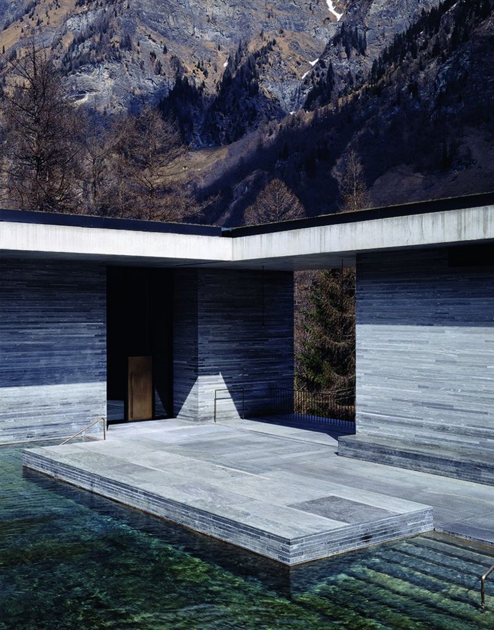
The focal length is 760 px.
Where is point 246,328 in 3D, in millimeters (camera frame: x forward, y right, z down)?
(23219, -28, 404)

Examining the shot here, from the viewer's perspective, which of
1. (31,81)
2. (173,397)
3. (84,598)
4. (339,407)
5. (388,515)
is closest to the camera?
(84,598)

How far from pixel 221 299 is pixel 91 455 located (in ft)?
25.2

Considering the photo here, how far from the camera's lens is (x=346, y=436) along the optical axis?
1761 centimetres

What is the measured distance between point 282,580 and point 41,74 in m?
33.0

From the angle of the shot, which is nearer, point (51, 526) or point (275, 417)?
point (51, 526)

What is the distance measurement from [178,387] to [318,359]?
9.15m

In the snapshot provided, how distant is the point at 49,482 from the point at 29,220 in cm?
565

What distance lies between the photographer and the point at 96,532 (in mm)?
11852

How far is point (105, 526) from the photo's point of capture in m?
12.2

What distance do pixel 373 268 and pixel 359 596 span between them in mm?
9243

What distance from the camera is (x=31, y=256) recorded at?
59.7ft

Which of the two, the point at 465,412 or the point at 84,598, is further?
the point at 465,412

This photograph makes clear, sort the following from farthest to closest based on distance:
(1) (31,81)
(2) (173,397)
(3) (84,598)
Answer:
(1) (31,81) → (2) (173,397) → (3) (84,598)

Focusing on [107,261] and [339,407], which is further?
[339,407]

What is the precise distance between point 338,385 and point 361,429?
12.4 m

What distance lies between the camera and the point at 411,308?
1641cm

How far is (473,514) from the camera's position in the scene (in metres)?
12.4

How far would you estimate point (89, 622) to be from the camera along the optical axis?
338 inches

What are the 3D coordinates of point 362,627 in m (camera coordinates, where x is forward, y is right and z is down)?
(8.41, 1.27, 3.44)

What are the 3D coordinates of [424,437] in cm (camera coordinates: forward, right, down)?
(1614, 375, 259)

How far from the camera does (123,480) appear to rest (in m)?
13.8

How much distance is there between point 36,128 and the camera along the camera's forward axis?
37875 millimetres
